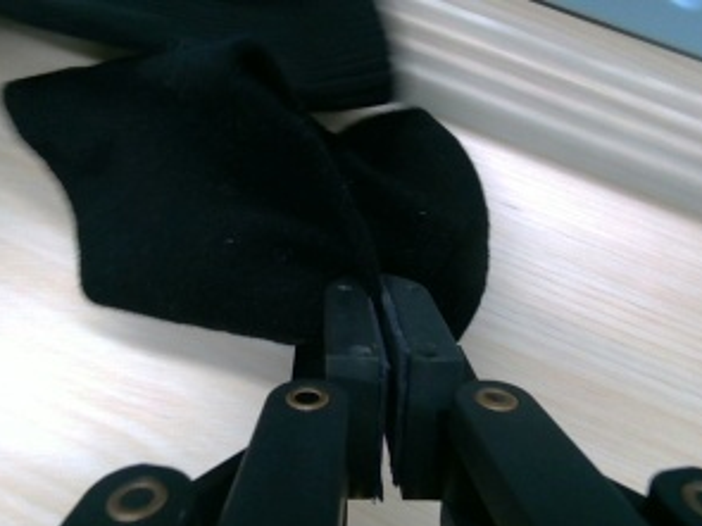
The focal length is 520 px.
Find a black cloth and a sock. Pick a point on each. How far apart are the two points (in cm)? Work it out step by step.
Black cloth: pixel (239, 205), depth ≈ 12.7 cm
Sock: pixel (320, 34), depth ≈ 15.5 cm
Offset across the image ≈ 5.9 cm
Depth offset = 15.5 − 12.7 = 2.8 cm
Total distance = √(offset across the image² + depth offset²) = √(5.9² + 2.8²) = 6.5 cm
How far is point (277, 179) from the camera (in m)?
0.124
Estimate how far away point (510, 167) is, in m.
0.147
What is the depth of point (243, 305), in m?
0.121
